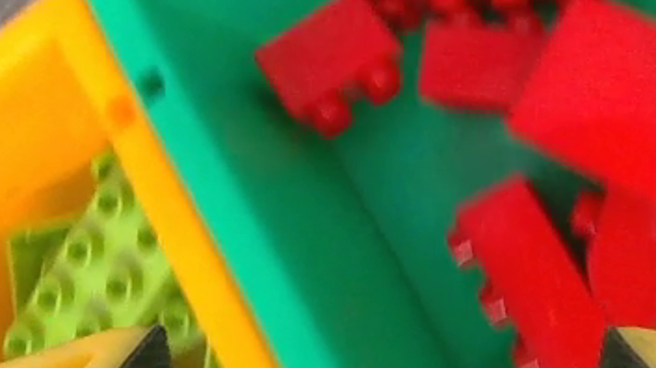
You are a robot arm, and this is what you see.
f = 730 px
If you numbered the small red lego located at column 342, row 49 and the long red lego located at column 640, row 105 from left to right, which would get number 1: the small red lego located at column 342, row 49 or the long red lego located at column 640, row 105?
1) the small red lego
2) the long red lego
1)
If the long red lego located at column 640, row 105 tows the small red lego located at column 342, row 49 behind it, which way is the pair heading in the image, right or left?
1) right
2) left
1)
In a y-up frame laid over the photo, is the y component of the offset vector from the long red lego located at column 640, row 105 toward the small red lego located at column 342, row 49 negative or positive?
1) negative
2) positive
2)
